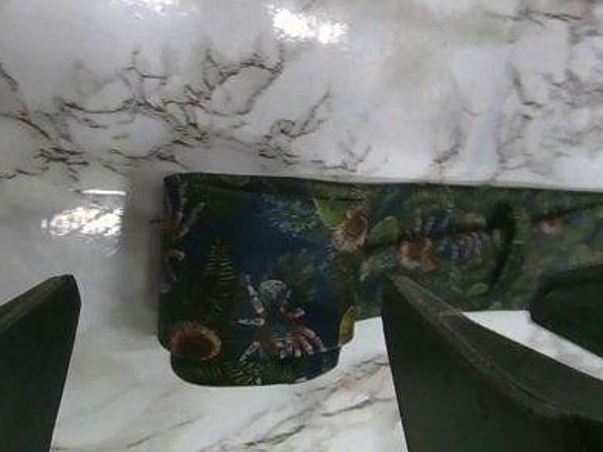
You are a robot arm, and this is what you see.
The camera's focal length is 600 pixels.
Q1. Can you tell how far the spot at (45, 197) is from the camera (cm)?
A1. Roughly 17.7 centimeters.

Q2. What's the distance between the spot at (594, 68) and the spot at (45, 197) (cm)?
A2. approx 27.7 centimeters

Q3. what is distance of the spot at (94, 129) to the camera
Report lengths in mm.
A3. 179 millimeters or so.

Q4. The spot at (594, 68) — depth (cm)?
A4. About 31.8 centimeters.

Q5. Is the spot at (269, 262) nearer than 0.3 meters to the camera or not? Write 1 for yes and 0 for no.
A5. 1

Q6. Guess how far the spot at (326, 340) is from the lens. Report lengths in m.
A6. That's 0.194 meters.

